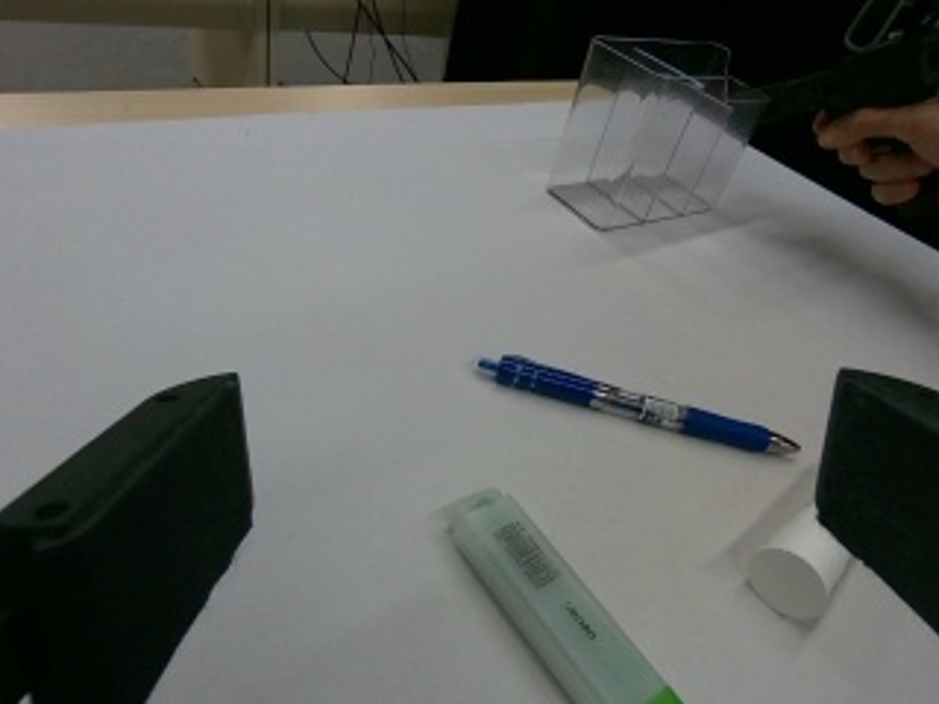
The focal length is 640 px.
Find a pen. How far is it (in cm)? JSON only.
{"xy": [632, 406], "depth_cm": 28.1}
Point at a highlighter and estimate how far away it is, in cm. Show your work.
Position in the image: (558, 602)
Endpoints: (523, 640), (586, 587)
Apparent size = √((586 − 523)² + (640 − 587)²) = 82 px
Physical size ≈ 2.5 cm
Distance from the camera = focal length × physical size / apparent size = 640 × 2.5 / 82 = 19.5 cm
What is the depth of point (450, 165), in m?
0.437
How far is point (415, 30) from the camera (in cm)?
179.7
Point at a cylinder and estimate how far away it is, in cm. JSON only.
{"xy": [799, 573], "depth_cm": 21.3}
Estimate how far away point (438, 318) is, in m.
0.308
